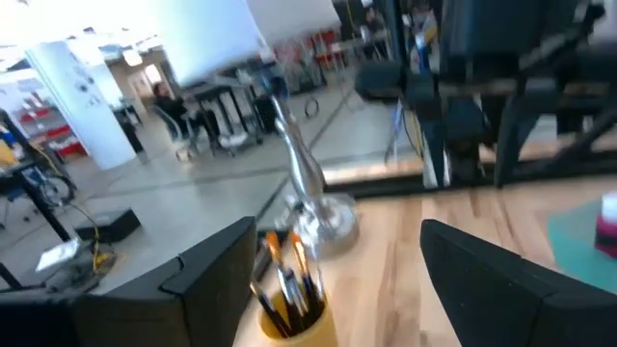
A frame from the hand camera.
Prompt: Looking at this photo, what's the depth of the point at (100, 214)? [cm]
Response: Depth: 318.0cm.

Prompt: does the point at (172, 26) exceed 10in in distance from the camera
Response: Yes

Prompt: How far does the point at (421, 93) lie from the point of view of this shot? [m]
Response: The point at (421, 93) sits about 0.237m away.

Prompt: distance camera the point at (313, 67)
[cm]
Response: Depth: 570.2cm.

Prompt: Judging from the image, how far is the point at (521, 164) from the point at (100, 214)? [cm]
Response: About 366.1cm apart.

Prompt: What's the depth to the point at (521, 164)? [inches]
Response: Its depth is about 24.2in.

